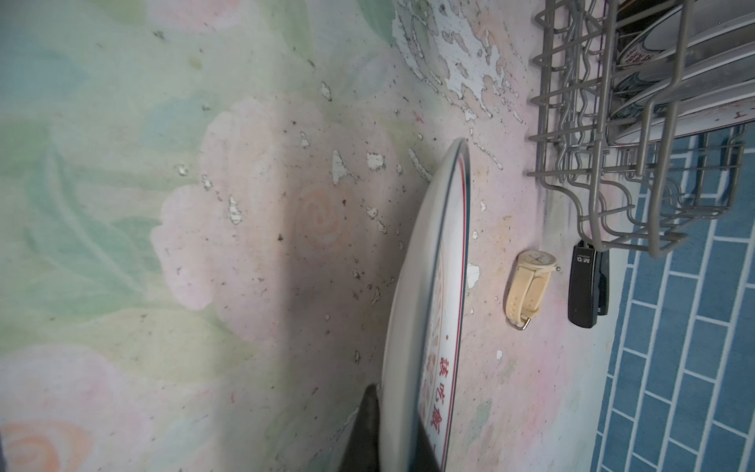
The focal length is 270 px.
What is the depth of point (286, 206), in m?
0.133
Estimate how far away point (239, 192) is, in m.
0.121
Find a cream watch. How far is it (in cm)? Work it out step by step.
Pixel: (536, 262)
Edges: (519, 329), (539, 251)
Size in the image = sqrt((539 - 519)**2 + (329 - 251)**2) = 81 px
Physical size ~ 7.6 cm
Depth = focal length * physical size / size in the image = 270 * 7.6 / 81 = 25.3 cm
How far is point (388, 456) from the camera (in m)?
0.064
